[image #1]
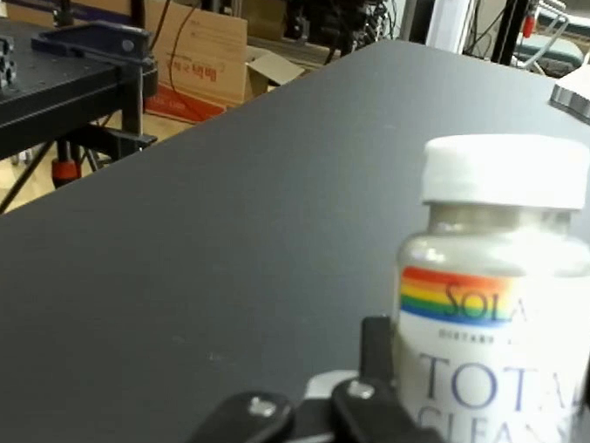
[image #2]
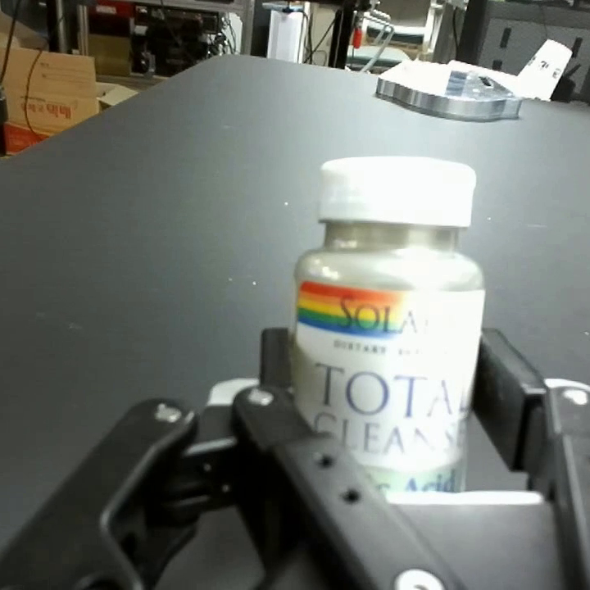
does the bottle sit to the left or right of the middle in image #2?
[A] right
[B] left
A
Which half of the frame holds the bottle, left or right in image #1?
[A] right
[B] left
A
